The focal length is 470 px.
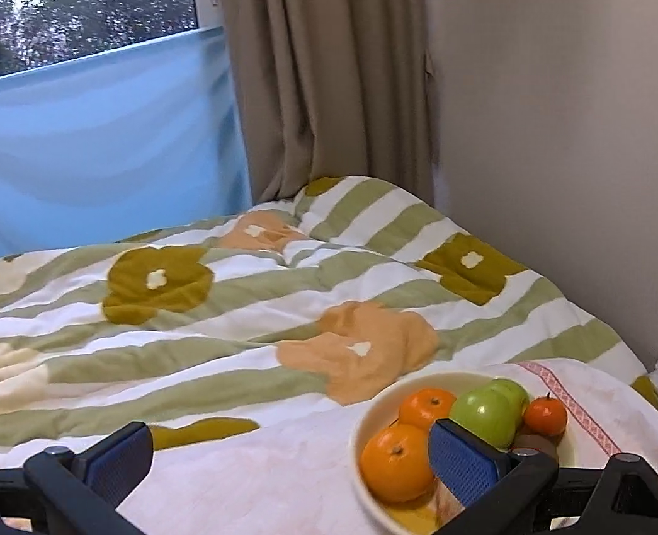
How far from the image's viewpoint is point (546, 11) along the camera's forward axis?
0.939 m

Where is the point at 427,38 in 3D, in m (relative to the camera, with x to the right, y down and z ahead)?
(0.333, -0.758, 1.395)

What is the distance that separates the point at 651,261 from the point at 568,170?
1.016 feet

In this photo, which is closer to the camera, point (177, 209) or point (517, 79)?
point (517, 79)

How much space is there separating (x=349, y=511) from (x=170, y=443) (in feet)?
1.286

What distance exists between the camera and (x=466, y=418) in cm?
33.8

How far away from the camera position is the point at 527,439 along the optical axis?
34.9cm

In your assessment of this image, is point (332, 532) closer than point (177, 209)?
Yes

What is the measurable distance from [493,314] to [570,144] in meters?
0.502

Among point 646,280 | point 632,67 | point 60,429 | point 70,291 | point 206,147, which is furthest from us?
point 206,147

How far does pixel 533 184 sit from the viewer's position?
117.2cm

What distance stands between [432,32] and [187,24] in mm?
778

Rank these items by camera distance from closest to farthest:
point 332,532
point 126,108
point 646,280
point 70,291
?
point 332,532, point 646,280, point 70,291, point 126,108

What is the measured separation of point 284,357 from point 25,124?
3.714ft

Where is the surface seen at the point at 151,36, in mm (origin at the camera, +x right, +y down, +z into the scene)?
(-540, -750, 1288)

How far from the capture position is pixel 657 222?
0.829 m

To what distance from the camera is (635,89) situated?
793mm

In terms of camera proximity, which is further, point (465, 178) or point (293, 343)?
point (465, 178)

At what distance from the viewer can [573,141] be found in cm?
100.5

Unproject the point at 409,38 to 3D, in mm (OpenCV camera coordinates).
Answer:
(268, -740, 1375)

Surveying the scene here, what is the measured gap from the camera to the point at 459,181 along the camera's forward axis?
58.37 inches

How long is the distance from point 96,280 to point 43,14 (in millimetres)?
907

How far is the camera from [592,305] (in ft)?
3.474
